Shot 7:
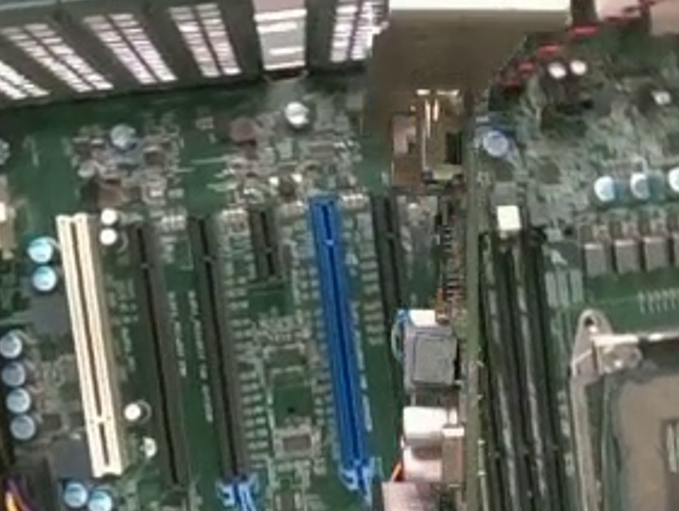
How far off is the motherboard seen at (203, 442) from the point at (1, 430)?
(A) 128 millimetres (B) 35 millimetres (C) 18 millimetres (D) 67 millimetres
(D) 67 millimetres
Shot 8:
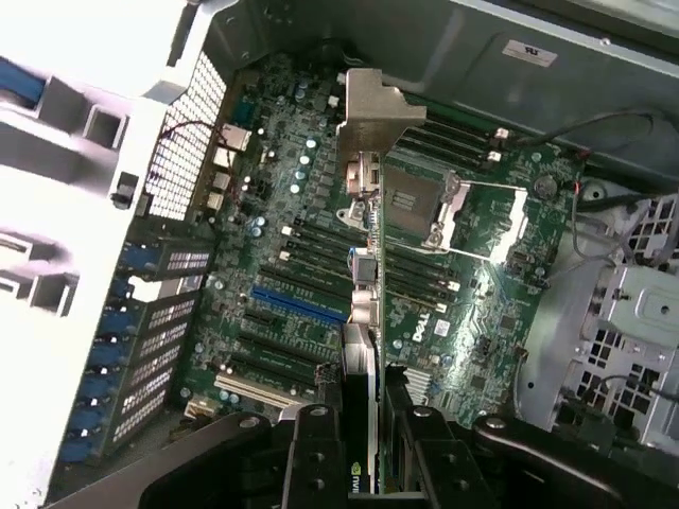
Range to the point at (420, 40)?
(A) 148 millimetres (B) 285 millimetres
(B) 285 millimetres
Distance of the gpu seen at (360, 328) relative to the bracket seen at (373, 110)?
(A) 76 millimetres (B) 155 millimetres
(A) 76 millimetres
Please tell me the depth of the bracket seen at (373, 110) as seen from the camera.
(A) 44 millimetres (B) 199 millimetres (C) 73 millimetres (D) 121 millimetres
(D) 121 millimetres
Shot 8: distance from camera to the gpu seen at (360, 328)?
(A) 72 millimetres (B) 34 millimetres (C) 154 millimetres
(C) 154 millimetres
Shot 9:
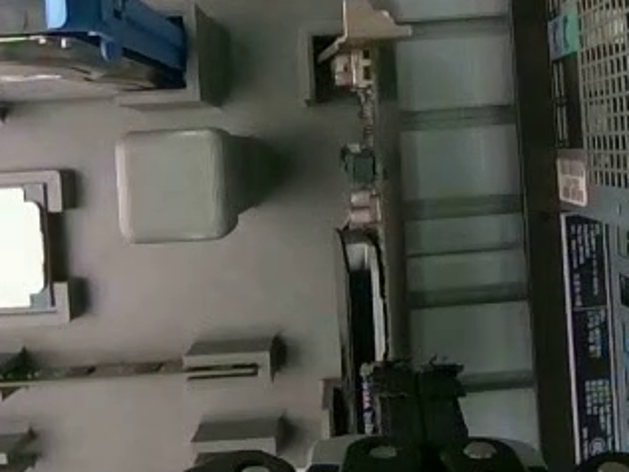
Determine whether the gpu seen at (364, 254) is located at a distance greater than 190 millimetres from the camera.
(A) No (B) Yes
(B) Yes
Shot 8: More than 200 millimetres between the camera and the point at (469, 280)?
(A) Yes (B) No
(A) Yes
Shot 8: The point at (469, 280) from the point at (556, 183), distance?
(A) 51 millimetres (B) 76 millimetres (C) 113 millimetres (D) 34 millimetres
(C) 113 millimetres
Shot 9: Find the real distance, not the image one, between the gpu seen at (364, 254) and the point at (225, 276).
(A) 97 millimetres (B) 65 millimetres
(A) 97 millimetres
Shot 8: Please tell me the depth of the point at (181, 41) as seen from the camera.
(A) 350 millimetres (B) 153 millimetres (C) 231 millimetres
(C) 231 millimetres
